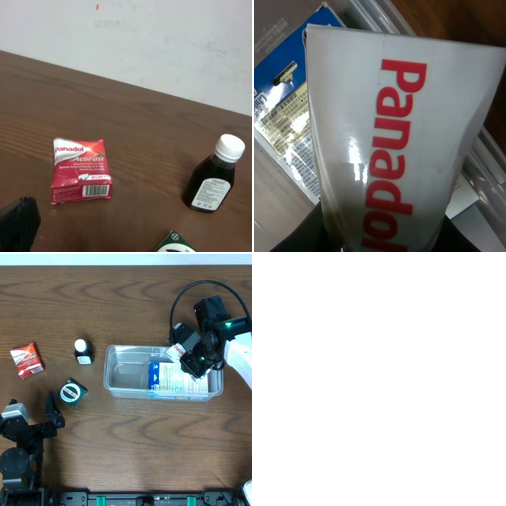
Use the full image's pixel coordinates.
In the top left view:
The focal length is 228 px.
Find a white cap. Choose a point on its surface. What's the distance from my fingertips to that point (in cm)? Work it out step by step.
Where the fingertips would meet: at (138, 206), depth ≈ 9.5 cm
White cap: at (230, 147), depth ≈ 25.5 cm
Forward = object depth − fingertip depth = 25.5 − 9.5 = 16.0 cm
Right of the fingertips ≈ 10.0 cm
Down from the fingertips ≈ -0.9 cm
Distance = √(forward² + right² + down²) = √(16.0² + 10.0² + (-0.9)²) = 18.9 cm
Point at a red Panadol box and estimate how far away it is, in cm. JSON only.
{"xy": [81, 170], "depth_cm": 27.5}
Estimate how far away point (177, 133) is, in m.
0.462
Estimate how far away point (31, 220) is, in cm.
9.0
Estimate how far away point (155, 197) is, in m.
0.313
